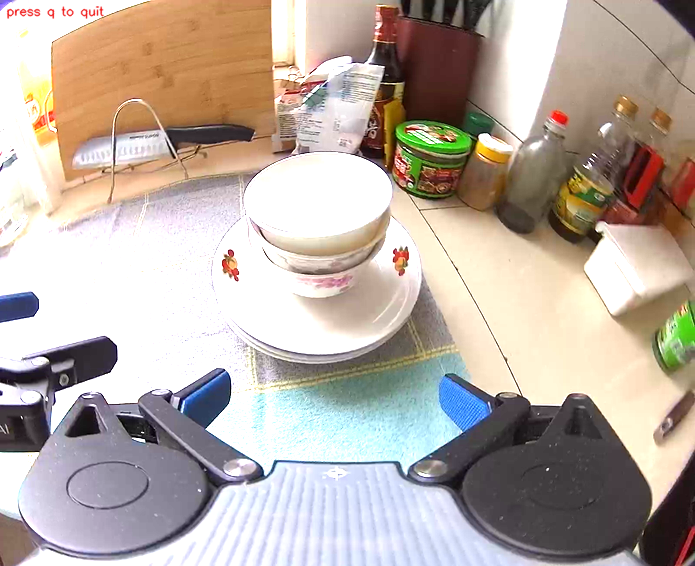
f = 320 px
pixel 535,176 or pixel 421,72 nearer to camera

pixel 535,176

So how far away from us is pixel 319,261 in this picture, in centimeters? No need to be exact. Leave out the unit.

22

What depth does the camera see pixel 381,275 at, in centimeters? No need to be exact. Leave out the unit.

29

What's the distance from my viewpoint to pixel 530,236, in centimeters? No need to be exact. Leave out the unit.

38

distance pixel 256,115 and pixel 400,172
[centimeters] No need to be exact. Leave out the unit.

22

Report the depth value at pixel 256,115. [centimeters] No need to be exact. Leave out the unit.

39

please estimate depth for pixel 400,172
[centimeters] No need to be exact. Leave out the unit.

40

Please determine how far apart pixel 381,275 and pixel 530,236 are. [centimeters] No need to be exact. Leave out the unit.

25

